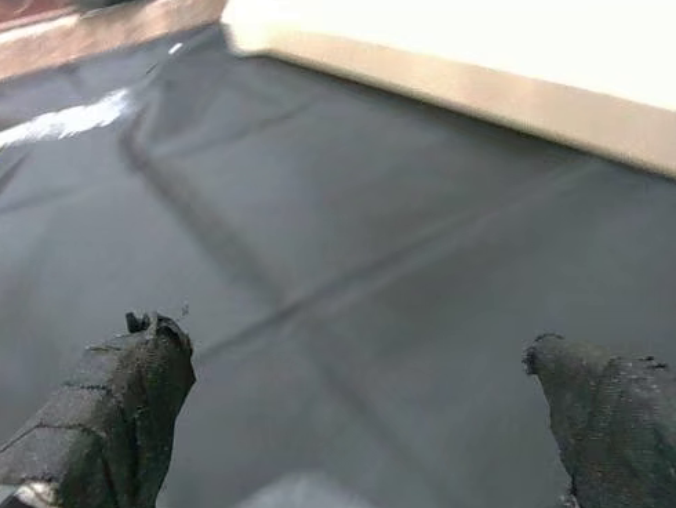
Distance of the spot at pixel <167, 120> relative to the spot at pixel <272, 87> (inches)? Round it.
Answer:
~3 in
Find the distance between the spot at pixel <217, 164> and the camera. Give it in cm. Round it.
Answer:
~35 cm
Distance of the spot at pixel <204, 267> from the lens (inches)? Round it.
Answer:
~10 in
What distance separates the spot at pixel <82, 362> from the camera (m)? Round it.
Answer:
~0.08 m
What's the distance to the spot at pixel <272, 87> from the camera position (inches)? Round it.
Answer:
~18 in
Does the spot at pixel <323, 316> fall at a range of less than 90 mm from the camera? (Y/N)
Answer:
N
